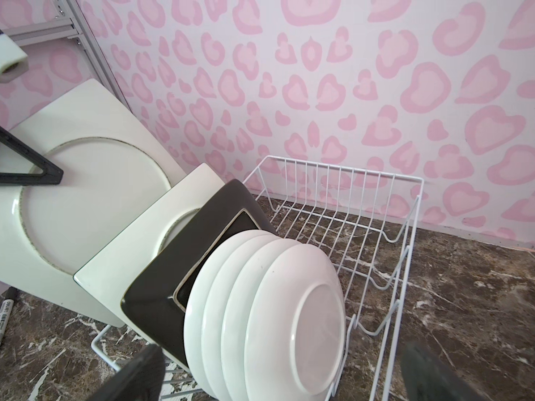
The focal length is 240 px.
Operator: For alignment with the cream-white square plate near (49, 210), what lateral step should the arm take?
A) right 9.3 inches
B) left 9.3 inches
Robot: B
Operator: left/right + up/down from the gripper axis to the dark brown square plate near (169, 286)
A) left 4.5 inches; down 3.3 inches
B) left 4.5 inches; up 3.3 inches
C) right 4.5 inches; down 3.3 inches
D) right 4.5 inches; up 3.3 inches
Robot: A
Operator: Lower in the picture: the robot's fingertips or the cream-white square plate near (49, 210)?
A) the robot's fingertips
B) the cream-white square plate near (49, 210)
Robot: A
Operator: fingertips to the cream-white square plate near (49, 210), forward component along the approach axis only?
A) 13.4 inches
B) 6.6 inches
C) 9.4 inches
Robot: B
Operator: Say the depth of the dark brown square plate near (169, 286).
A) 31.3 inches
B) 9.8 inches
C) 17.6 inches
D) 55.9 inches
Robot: B
